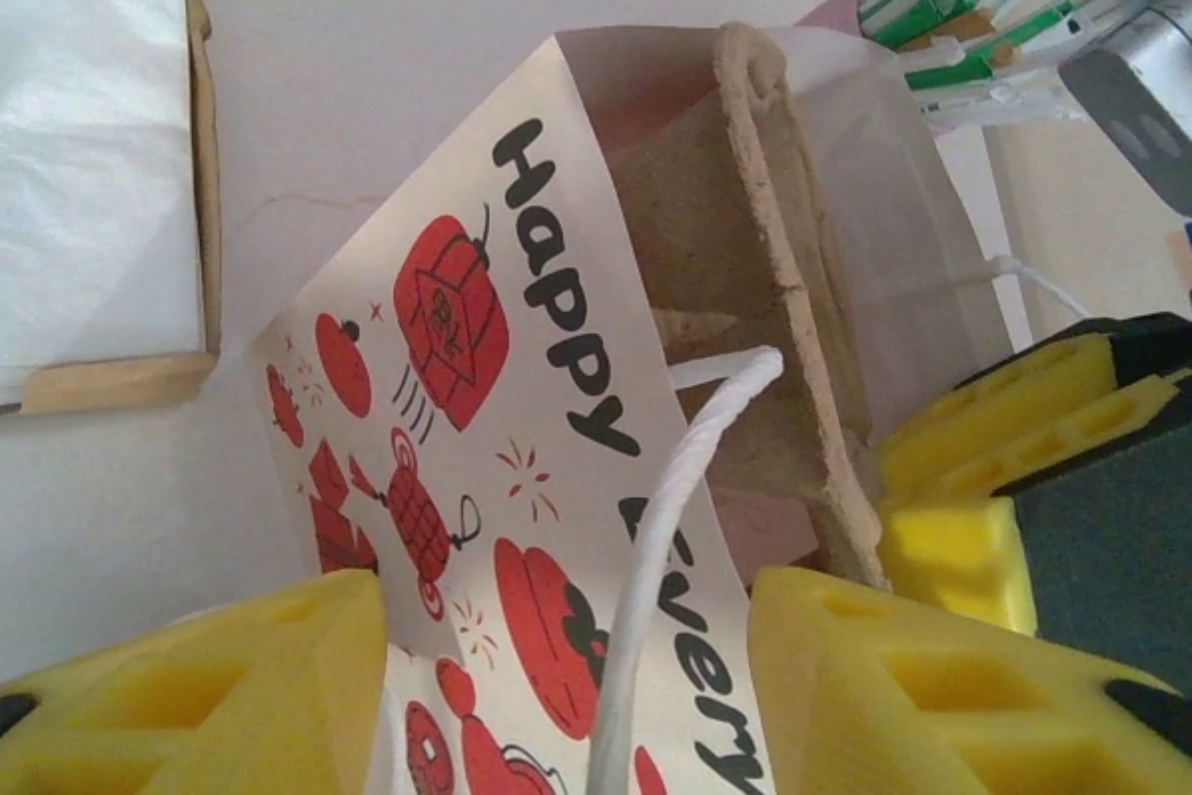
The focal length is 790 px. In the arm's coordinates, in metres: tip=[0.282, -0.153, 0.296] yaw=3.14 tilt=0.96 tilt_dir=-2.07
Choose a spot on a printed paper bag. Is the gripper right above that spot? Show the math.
Printed paper bag: pixel (476, 410)
Going straight down, the gripper lands at: (183, 608)
Gap right in the image: about 0.035 m
Gap up in the image: about 0.048 m
Image right, in the arm's axes = (cos(yaw), sin(yaw)) = (cos(3.14), sin(3.14)) = (-1.000, 0.002)
Image up, in the arm's axes = (-sin(yaw), cos(yaw)) = (-0.002, -1.000)
Move = gap right * image right + gap up * image up = 0.035 * (-1.000, 0.002) + 0.048 * (-0.002, -1.000) = (-0.035, -0.048) m
New position = tip + move = (0.282, -0.153) + (-0.035, -0.048) = (0.247, -0.201) m
Distance to move = sqrt((-0.035)^2 + (-0.048)^2) = 0.059 m
Lined up (within 0.02 m)? 0.059 >= 0.02, so no
